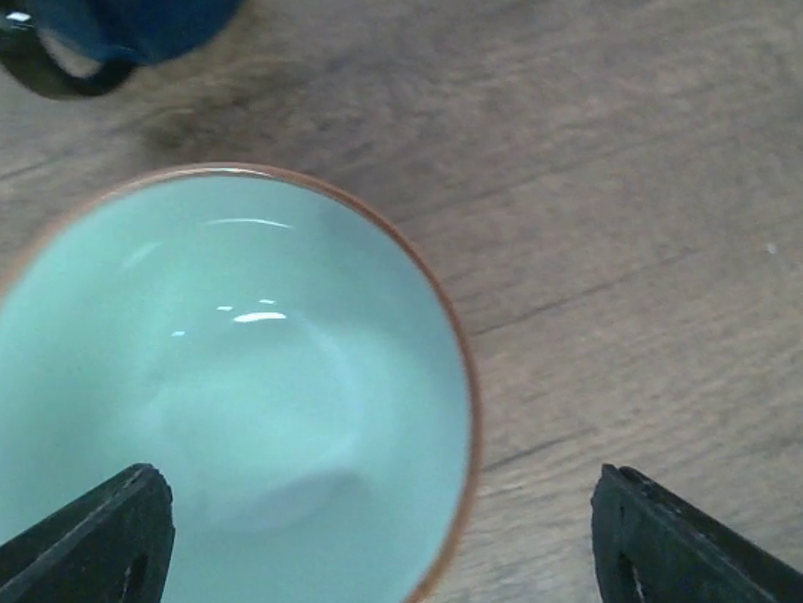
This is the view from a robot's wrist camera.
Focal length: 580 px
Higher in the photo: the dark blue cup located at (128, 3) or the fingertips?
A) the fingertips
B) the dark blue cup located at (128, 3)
B
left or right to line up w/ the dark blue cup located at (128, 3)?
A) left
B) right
A
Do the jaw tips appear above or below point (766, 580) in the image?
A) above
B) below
A
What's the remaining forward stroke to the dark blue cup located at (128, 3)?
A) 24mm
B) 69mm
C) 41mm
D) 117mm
D
